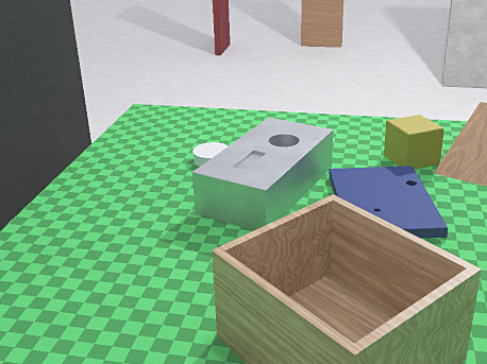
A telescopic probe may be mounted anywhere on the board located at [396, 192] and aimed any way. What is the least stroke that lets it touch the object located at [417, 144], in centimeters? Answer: 0.7
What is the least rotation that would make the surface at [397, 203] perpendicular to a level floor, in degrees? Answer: 90
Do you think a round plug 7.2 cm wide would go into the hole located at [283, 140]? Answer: no
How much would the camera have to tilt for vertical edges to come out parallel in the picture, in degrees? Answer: 28
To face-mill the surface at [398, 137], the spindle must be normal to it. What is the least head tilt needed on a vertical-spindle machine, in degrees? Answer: 90
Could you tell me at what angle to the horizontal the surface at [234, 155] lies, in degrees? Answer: 0
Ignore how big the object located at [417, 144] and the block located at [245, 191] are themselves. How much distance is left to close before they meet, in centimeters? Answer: 7.9
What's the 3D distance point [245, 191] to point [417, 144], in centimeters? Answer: 25.3
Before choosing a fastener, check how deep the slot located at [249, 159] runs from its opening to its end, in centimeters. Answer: 0.4
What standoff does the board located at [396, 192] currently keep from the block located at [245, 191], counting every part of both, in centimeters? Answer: 0.8
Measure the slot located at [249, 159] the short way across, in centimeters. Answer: 1.7
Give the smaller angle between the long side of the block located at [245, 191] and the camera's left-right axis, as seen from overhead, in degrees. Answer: 60
